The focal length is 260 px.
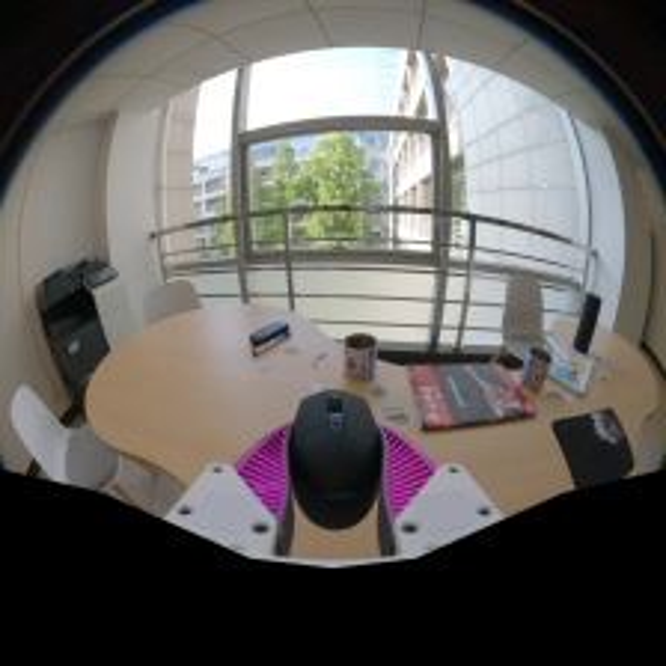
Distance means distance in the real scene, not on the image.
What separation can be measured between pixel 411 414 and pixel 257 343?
45.4cm

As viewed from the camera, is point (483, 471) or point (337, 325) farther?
point (337, 325)

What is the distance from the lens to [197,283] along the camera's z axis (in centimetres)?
211.5

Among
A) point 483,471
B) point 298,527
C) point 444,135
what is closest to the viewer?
point 298,527

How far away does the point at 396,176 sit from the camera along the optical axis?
5.051 feet

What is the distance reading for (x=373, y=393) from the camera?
53.0 centimetres

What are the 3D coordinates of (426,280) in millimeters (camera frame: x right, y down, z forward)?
(681, -375, 1797)

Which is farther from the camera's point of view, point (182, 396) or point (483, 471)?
point (182, 396)

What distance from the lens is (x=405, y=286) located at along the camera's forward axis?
6.025 feet

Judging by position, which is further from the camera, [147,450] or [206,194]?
[206,194]

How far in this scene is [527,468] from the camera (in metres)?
0.300

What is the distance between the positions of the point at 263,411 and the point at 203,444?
0.457 ft

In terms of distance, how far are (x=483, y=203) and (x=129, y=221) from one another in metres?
3.231

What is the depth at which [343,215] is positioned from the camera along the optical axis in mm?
1675

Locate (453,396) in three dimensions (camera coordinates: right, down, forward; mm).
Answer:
(252, 136, 495)

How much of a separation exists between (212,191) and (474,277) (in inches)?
87.74

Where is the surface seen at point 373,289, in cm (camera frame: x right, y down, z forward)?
(29.1, -31.0, 187.9)

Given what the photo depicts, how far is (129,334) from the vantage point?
1.349 meters

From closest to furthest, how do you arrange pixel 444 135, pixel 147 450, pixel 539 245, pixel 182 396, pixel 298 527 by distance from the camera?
pixel 298 527 < pixel 147 450 < pixel 182 396 < pixel 444 135 < pixel 539 245

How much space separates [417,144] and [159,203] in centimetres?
229.1

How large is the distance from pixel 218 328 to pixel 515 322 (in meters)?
1.562

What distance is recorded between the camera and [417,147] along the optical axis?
4.636 ft

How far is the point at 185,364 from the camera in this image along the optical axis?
649 millimetres
